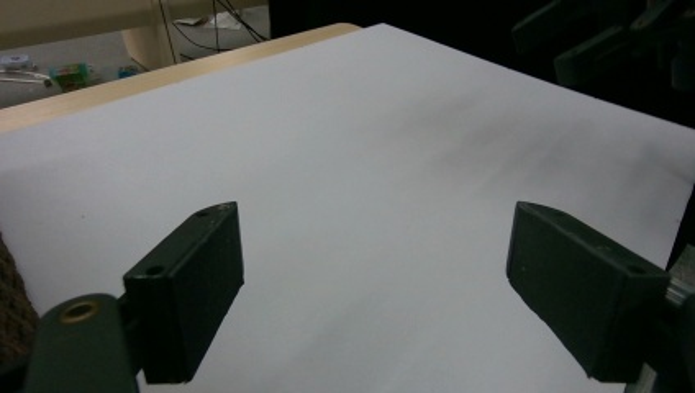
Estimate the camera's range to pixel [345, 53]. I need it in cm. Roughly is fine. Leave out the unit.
53

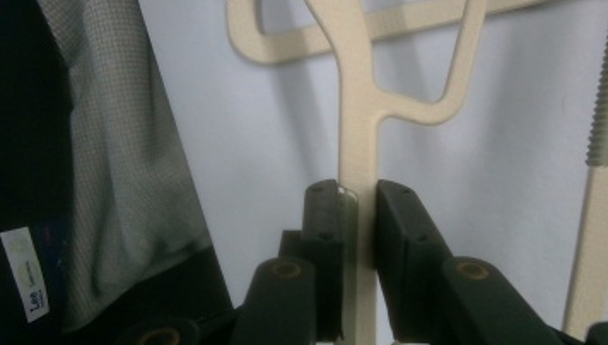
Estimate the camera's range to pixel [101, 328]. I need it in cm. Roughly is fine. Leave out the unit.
28

